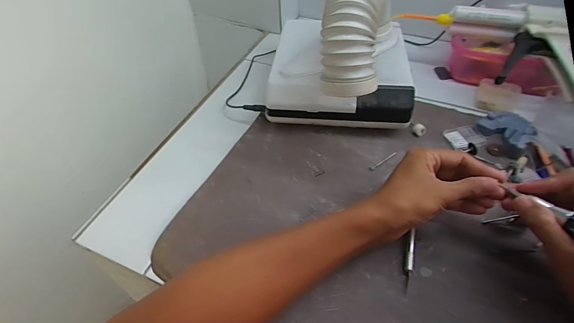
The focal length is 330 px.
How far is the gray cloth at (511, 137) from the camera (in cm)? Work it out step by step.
Edges: (483, 117), (523, 153)
Real size ~ 7.6 cm
Size in pixels = sqrt((523 - 483)**2 + (153 - 117)**2) = 54 px
Distance from the camera = focal length * real size / size in pixels = 330 * 7.6 / 54 = 46.4 cm
